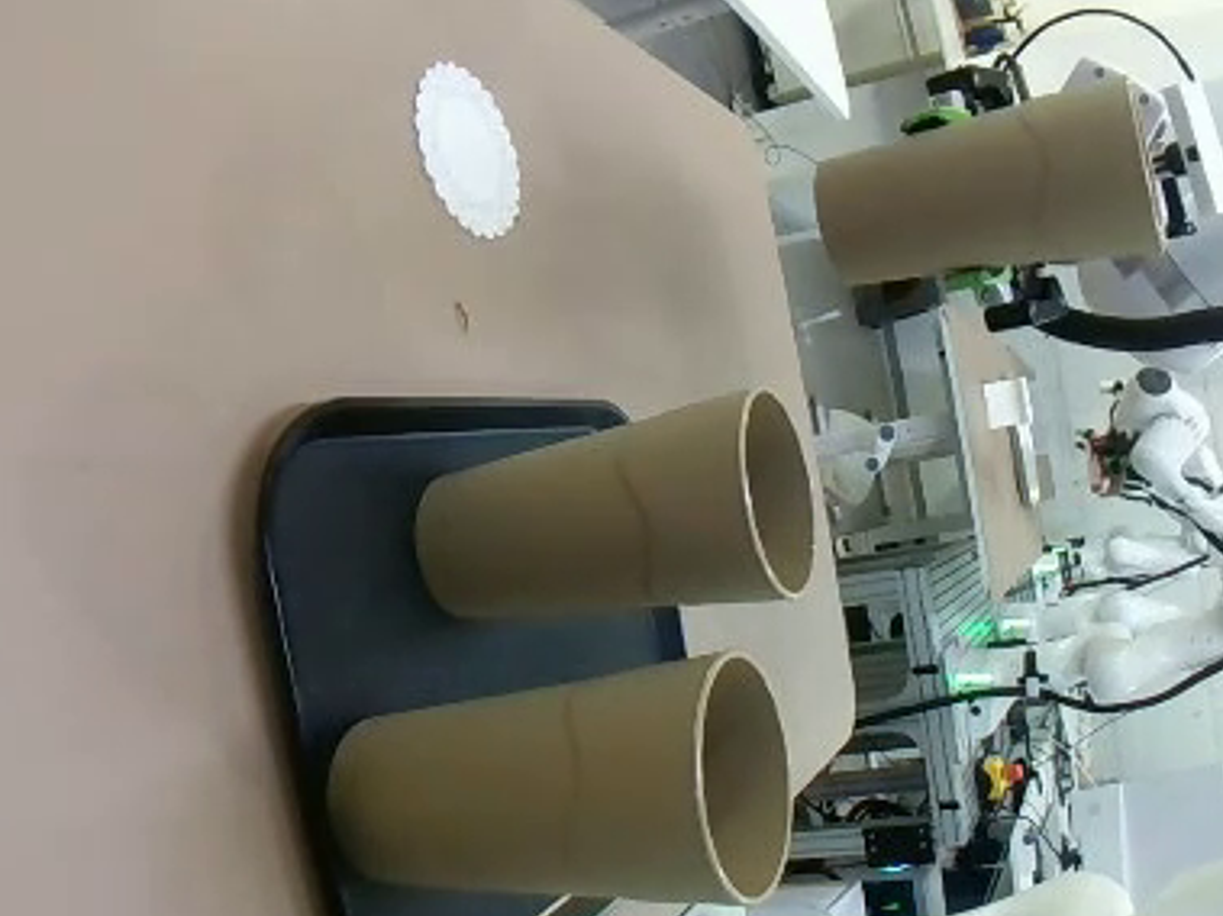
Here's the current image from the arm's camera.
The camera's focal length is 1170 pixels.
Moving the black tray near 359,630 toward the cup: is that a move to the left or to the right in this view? right
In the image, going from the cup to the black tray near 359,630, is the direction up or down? up
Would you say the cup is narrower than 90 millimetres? Yep.
